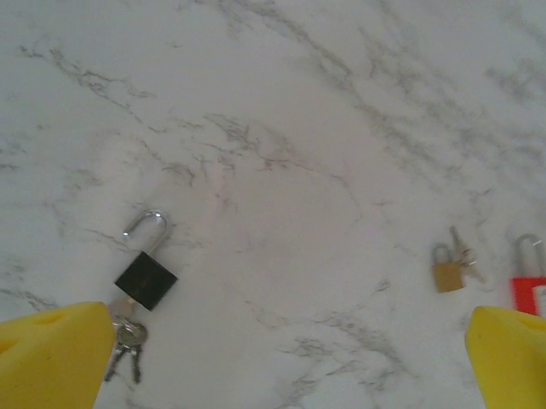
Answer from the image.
<question>To place the lock at pixel (447, 277) at the red padlock at pixel (540, 295), which direction across the image would it travel, left or right?</question>
<answer>right</answer>
<question>Does a 10 inches forward stroke of the gripper leave the fingertips short of the red padlock at pixel (540, 295)? Write 1 for yes and 0 for no.</question>
<answer>0</answer>
